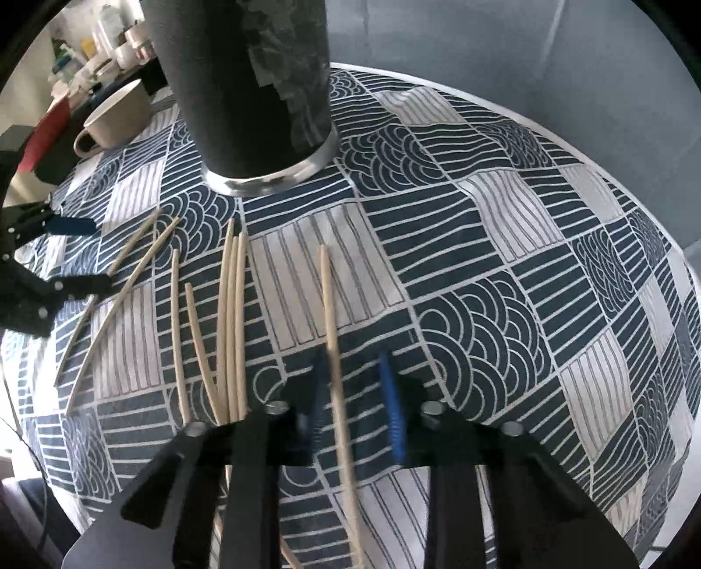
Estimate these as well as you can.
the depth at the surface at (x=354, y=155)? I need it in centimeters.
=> 18.9cm, roughly.
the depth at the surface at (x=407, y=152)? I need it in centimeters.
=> 19.0cm, roughly.
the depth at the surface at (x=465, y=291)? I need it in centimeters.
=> 14.5cm, roughly.
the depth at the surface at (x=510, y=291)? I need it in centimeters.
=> 14.5cm, roughly.
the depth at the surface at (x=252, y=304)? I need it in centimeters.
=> 14.4cm, roughly.
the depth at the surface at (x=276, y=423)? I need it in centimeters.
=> 7.1cm, roughly.
